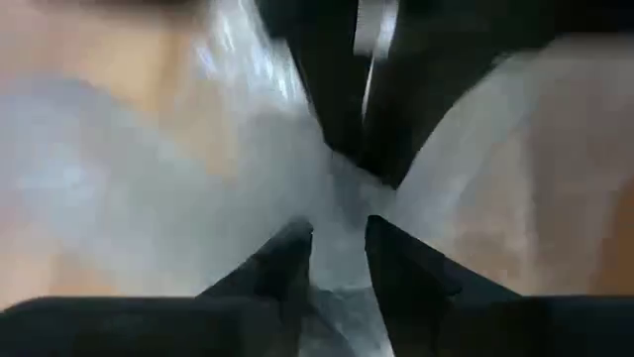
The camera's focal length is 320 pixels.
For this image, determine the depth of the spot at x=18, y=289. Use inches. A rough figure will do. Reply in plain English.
From the lens, the spot at x=18, y=289 is about 7 in away.
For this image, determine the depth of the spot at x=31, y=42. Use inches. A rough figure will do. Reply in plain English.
From the lens, the spot at x=31, y=42 is about 7 in away.
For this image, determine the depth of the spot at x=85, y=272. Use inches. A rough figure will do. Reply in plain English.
From the lens, the spot at x=85, y=272 is about 6 in away.
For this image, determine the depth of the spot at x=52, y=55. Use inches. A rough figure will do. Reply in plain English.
From the lens, the spot at x=52, y=55 is about 7 in away.
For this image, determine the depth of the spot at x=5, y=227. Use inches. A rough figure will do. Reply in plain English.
From the lens, the spot at x=5, y=227 is about 7 in away.
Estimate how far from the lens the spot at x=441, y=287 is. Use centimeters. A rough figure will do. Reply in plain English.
The distance between the lens and the spot at x=441, y=287 is 6 cm.
